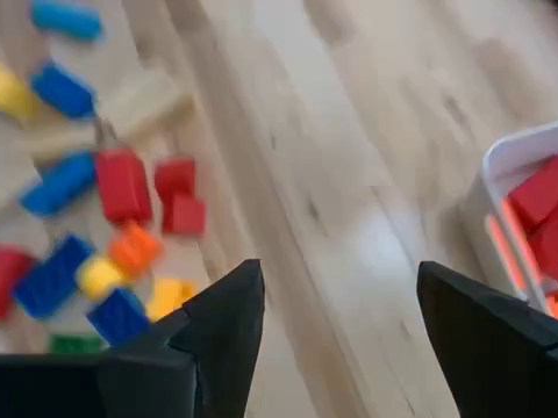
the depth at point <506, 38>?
13.5 in

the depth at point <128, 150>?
13.2 in

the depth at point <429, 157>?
12.7 in

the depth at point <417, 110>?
13.2 in

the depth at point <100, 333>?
11.7 in

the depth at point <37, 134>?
15.5 in

